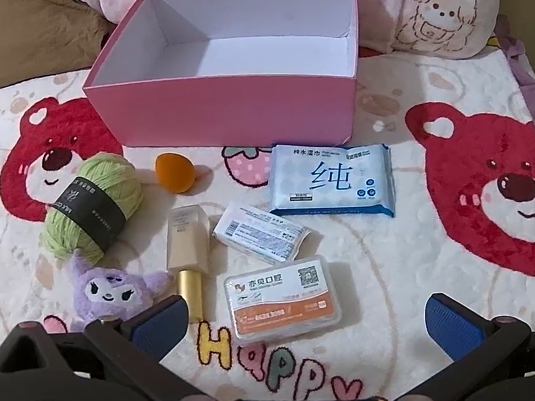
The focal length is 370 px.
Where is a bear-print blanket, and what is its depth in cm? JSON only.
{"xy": [483, 268], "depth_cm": 33.1}
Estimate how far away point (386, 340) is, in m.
0.30
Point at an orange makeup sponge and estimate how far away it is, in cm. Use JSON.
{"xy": [172, 171], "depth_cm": 36.3}
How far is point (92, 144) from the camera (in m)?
0.42
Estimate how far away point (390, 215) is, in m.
0.36
